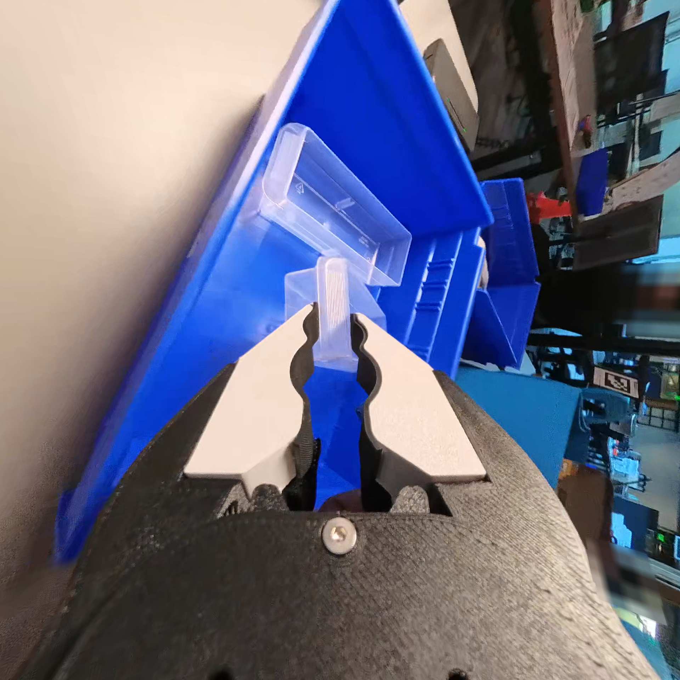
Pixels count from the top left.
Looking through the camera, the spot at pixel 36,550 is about 15.1 cm away.
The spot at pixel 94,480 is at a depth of 9.6 cm.
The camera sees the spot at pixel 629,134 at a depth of 412.5 cm.
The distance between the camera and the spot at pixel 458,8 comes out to 196.1 cm.
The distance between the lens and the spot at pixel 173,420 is 7.5 cm.
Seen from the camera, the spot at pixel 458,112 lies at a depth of 37.4 cm.
